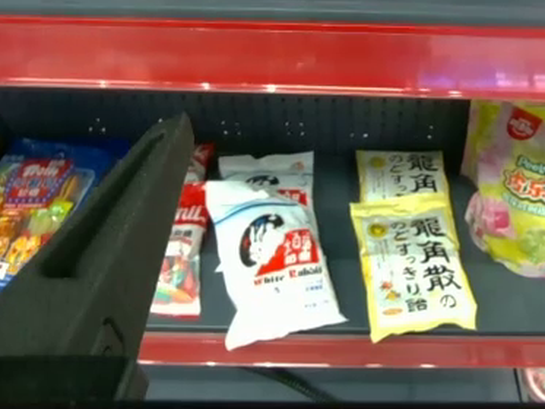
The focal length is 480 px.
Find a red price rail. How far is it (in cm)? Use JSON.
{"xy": [316, 51], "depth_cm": 25.6}
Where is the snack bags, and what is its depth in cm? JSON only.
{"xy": [273, 256], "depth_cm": 54.2}
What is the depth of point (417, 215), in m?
0.609
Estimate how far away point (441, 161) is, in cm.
66.6
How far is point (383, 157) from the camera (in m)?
0.672
